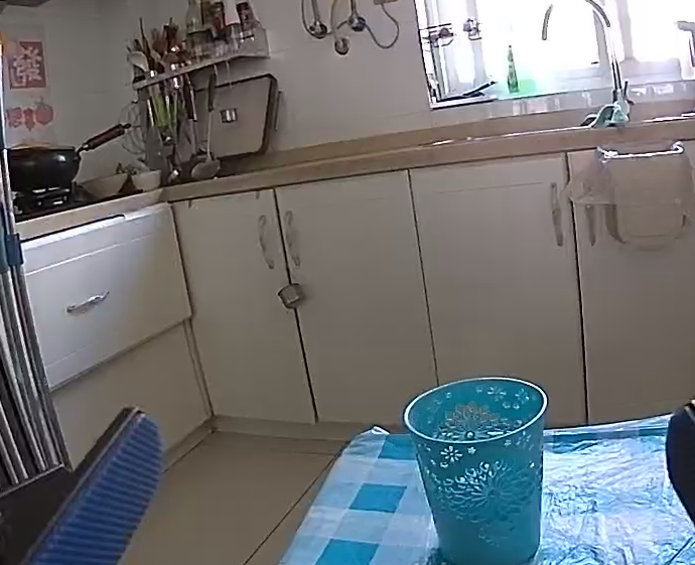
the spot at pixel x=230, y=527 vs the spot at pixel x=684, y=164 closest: the spot at pixel x=684, y=164
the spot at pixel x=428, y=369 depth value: 1.54 m
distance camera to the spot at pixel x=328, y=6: 1.93 m
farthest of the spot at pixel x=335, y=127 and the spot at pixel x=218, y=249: the spot at pixel x=335, y=127
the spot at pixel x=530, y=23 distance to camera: 1.78 m
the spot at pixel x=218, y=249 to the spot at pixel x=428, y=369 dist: 0.66 m
